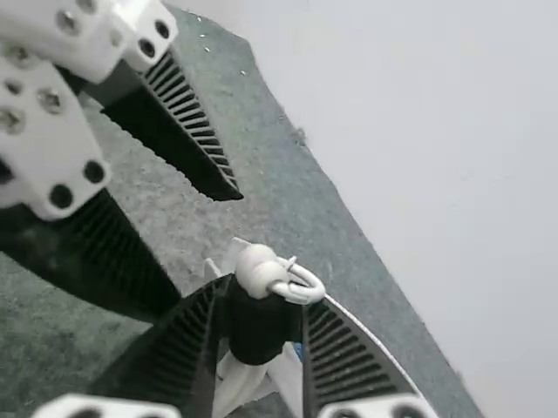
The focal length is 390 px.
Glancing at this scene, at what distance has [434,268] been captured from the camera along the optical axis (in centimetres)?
48.2

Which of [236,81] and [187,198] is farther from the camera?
[236,81]

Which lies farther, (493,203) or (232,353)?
(493,203)

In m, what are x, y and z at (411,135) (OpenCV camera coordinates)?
(0.156, -0.093, 0.497)

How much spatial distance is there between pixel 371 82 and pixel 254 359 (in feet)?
1.587

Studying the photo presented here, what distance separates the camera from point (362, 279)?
0.484 meters

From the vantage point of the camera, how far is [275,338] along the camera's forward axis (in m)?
0.120

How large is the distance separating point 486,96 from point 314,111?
0.245 meters

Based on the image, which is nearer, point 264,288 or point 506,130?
point 264,288

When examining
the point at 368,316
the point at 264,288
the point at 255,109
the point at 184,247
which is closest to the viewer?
the point at 264,288

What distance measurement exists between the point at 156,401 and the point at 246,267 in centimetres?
4.8

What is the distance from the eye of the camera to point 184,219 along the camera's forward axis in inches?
14.38

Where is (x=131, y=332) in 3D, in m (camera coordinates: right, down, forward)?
(-0.107, 0.085, 0.271)

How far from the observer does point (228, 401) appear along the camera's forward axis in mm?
131

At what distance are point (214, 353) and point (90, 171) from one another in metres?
0.059

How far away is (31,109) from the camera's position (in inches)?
3.68

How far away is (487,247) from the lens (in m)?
0.441

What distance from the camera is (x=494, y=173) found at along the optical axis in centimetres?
43.6

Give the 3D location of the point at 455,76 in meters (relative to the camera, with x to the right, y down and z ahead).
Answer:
(0.196, -0.156, 0.461)

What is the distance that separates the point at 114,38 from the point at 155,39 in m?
0.020

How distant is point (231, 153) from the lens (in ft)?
1.591

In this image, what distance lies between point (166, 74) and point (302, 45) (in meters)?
0.522

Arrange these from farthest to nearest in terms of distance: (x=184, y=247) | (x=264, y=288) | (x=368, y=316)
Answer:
(x=368, y=316) > (x=184, y=247) > (x=264, y=288)
